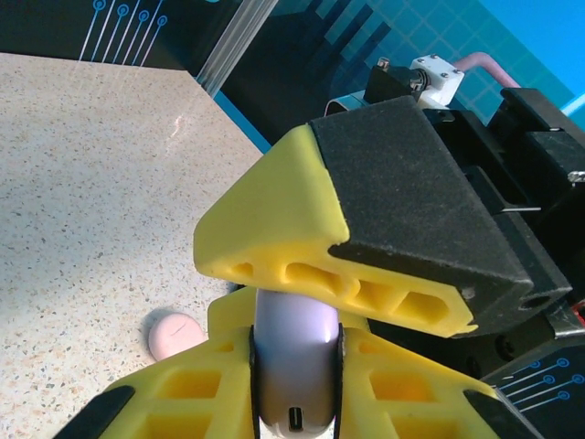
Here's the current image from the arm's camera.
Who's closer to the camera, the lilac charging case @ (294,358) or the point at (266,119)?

the lilac charging case @ (294,358)

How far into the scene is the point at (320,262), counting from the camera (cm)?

around 6.6 centimeters

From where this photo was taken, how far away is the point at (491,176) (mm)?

around 92 millimeters

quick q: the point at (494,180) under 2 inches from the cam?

no

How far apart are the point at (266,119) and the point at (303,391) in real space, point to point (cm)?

around 70.3 centimeters

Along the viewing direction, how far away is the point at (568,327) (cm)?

around 8.0 centimeters

